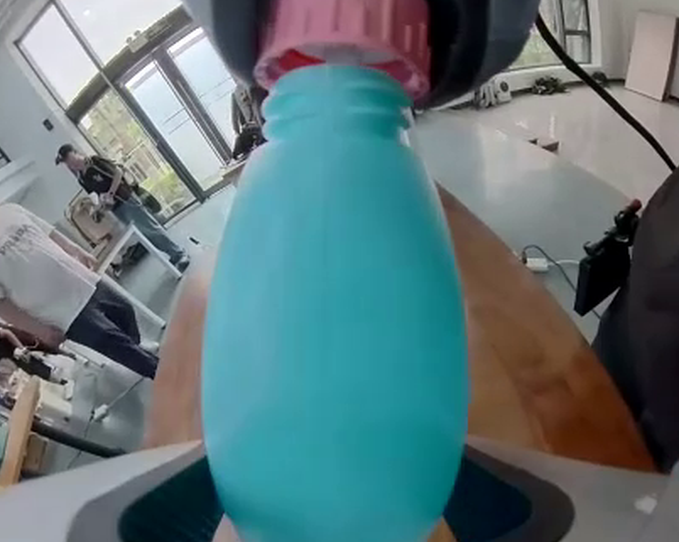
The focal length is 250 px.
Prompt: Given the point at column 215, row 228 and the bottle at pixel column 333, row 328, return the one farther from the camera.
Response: The point at column 215, row 228 is further.

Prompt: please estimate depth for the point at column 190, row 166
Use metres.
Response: Around 3.637 metres.

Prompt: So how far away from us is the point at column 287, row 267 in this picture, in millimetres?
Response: Estimated at 65 millimetres.

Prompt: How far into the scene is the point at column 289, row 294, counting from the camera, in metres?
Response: Maybe 0.063 metres.

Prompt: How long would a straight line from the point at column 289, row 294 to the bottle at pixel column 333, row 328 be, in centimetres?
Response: approx 1.4 centimetres

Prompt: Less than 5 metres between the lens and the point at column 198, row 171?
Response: Yes

